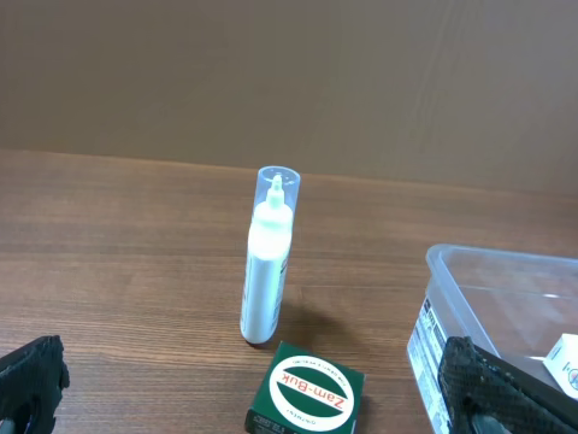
Swinging the camera right or left would put the container at <509, 299> farther from the centre of view. Which is it? -> Left
Which border of the image, left or right, is farther from the container at <509, 299>? -> Left
